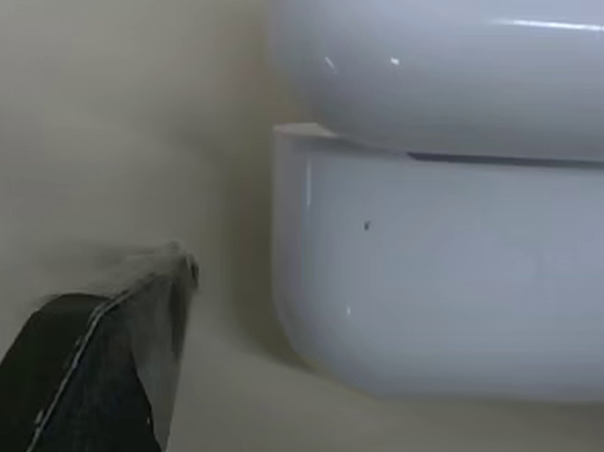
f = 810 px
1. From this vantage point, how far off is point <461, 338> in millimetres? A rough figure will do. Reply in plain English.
Close to 87 mm.
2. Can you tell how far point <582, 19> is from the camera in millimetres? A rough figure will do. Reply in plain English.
Around 70 mm.
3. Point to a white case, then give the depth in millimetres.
<516, 168>, 83 mm
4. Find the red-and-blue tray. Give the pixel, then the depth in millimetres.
I can't tell, because I don't see any red-and-blue tray.
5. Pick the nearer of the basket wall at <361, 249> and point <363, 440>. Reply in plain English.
I can't find the basket wall in this picture.
